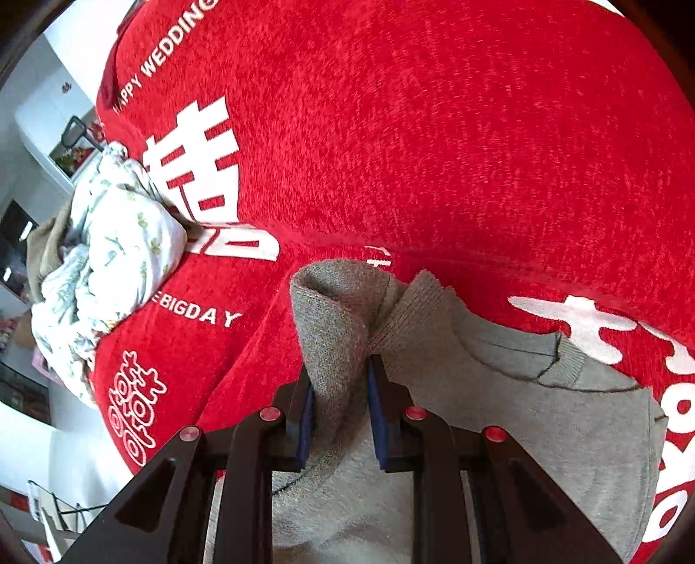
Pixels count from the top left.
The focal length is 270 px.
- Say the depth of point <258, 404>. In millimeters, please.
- 259 mm.
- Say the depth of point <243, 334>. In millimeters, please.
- 359 mm.
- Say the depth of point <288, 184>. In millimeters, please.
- 265 mm.
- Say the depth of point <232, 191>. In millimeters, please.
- 342 mm.
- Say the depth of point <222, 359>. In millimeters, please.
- 338 mm.
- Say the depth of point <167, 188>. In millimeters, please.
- 424 mm.
